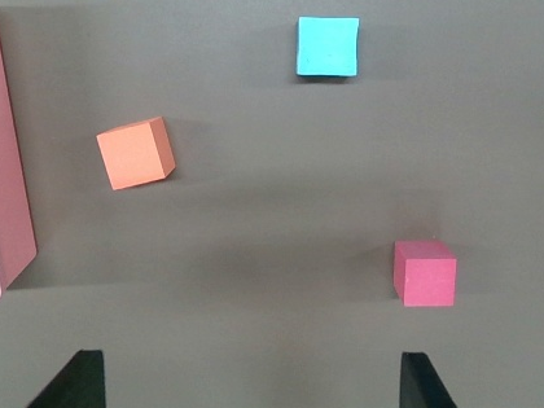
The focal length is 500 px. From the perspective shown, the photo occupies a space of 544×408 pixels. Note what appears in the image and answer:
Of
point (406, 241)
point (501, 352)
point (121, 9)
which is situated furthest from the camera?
point (501, 352)

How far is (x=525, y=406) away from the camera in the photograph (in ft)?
2.254

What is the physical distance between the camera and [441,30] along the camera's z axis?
555mm

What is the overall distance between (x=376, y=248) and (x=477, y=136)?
0.182m

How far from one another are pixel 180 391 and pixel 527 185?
20.51 inches

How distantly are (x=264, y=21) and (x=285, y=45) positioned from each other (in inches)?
1.41

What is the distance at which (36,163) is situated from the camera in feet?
1.993

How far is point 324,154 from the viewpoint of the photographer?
1.960ft

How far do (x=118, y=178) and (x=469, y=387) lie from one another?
1.740 ft

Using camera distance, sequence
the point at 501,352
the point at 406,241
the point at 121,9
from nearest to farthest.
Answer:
the point at 121,9, the point at 406,241, the point at 501,352

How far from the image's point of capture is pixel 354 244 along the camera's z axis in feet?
2.059

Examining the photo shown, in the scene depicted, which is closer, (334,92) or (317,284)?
(334,92)

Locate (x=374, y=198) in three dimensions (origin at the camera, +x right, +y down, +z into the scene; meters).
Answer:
(0.126, -0.007, 0.611)

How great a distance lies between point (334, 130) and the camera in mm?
589

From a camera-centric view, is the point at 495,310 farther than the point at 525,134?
Yes

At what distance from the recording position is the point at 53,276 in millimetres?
647

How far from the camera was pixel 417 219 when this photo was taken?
2.025 ft

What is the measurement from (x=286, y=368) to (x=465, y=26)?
0.481 metres

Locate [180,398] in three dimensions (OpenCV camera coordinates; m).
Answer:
(-0.122, 0.260, 0.693)

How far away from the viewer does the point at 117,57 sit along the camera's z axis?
571 millimetres

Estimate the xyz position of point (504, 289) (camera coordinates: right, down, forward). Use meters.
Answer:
(0.299, 0.110, 0.641)

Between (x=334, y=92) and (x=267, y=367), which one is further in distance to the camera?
(x=267, y=367)

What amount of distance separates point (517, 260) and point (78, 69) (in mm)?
584
